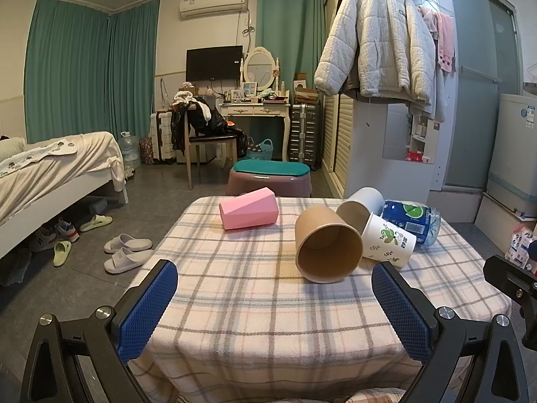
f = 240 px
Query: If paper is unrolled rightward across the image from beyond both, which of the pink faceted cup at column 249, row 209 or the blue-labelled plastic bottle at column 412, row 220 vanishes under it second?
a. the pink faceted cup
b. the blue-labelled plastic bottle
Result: b. the blue-labelled plastic bottle
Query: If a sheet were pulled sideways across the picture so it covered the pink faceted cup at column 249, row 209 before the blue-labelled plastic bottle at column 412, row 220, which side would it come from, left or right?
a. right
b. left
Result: b. left
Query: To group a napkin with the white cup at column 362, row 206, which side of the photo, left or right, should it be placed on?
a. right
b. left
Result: a. right
